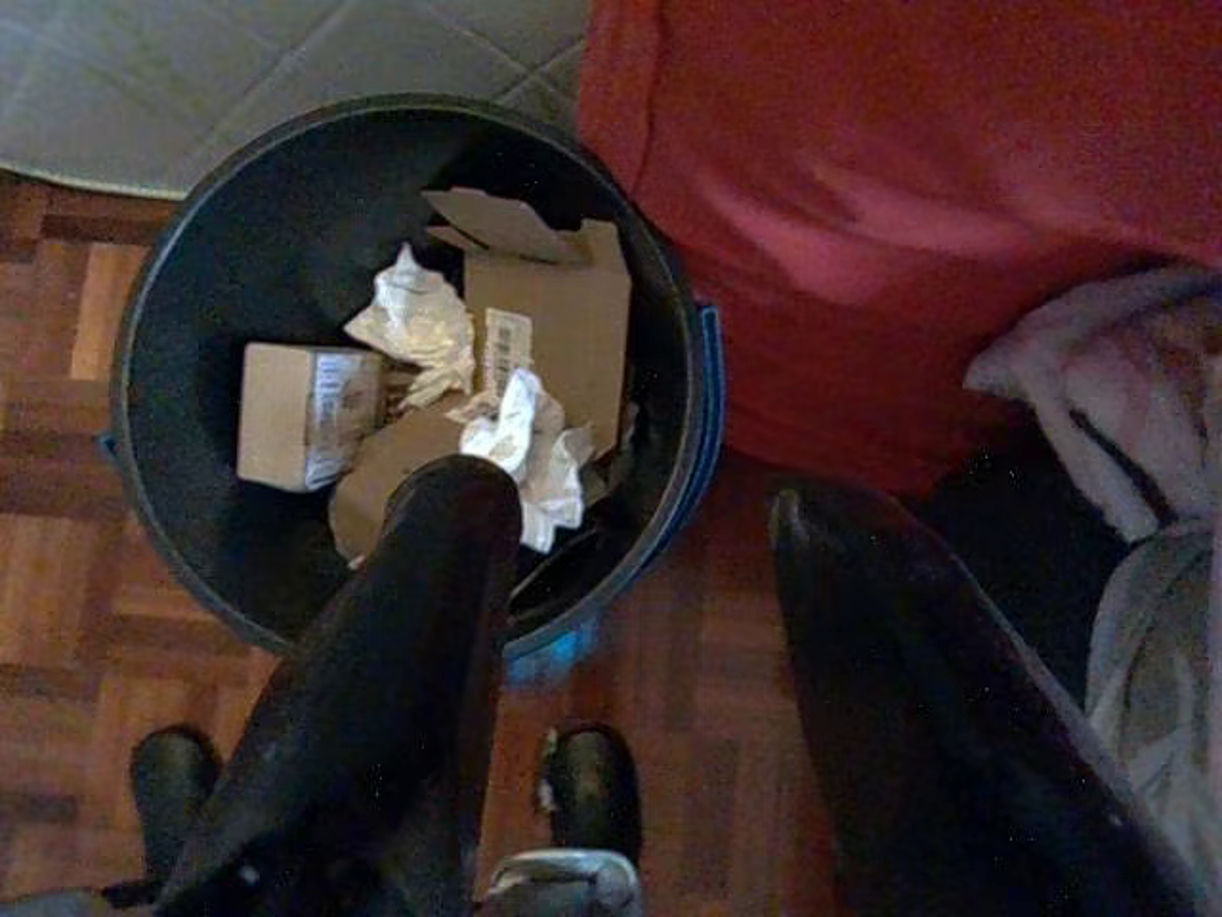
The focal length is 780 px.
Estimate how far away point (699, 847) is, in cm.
61.5
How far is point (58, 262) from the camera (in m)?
0.683
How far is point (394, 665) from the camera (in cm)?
6.2
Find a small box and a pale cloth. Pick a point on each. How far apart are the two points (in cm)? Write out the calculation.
Small box: pixel (302, 411), depth ≈ 45.8 cm
Pale cloth: pixel (1125, 478), depth ≈ 37.1 cm
Difference in the image plane ≈ 43.1 cm
Depth difference = 45.8 - 37.1 = 8.7 cm
Total distance = √(difference in the image plane² + depth difference²) = √(43.1² + 8.7²) = 44.0 cm
